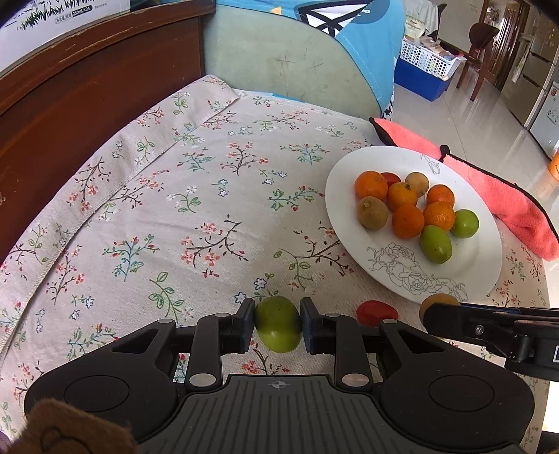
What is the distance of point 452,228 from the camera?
217mm

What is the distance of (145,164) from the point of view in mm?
264

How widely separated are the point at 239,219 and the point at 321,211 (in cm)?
7.5

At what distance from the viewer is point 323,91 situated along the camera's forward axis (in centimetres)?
35.9

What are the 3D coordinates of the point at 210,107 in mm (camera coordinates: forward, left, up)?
(336, 102, 197)

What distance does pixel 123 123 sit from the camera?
0.257 metres

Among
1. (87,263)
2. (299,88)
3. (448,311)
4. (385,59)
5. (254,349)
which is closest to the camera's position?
(448,311)

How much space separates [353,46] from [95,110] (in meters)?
0.341

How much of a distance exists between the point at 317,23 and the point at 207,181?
0.277 metres

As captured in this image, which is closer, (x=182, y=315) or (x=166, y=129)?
(x=182, y=315)

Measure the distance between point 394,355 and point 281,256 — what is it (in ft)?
0.455

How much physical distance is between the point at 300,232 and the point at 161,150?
198 mm

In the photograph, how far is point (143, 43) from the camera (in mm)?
219

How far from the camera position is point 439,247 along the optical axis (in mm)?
190

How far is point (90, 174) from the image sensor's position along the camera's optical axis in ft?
0.685

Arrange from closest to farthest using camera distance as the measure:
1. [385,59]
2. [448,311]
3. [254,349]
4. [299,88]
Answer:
[448,311] → [254,349] → [385,59] → [299,88]

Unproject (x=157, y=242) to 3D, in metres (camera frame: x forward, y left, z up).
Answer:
(0.204, 0.104, 0.000)

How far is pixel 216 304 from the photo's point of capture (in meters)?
0.178

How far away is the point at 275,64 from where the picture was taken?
34.6 cm

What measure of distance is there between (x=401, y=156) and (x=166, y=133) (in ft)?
0.955

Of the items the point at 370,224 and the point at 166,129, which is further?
the point at 166,129

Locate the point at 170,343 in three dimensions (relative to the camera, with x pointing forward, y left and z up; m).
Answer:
(0.085, 0.040, -0.037)

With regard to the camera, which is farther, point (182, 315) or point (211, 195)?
point (211, 195)
